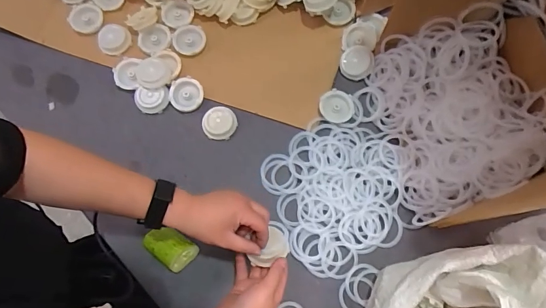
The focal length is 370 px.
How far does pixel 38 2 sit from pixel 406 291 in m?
0.790

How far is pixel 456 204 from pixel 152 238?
17.82 inches

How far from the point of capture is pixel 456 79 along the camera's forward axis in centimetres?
56.8

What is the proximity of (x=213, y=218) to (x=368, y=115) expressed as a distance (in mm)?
341

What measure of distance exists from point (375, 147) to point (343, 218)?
0.130 m

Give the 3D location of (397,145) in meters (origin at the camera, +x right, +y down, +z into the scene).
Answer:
(0.205, -0.015, 0.609)

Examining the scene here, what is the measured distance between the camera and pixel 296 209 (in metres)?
0.594

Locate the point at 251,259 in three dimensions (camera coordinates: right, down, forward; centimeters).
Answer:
(-2.9, 14.2, 49.8)

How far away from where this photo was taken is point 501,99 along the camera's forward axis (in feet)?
1.785

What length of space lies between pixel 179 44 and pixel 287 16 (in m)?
0.205

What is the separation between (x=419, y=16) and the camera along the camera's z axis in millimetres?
564

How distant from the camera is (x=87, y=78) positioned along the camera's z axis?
26.43 inches

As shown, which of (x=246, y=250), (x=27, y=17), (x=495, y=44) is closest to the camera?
(x=246, y=250)

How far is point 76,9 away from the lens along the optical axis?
26.80 inches

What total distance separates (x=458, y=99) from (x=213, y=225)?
0.394 meters

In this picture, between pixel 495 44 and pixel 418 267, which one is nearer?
pixel 418 267

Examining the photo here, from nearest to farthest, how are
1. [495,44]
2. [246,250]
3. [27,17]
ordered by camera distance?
[246,250] → [495,44] → [27,17]

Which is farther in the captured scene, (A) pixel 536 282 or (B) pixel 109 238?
(B) pixel 109 238

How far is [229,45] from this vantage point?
0.681m

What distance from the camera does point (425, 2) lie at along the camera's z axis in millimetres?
534

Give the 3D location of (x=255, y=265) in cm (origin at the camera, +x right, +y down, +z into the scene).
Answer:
(-2.4, 15.2, 50.6)

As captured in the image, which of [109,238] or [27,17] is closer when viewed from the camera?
[109,238]

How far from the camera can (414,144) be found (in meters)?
0.600
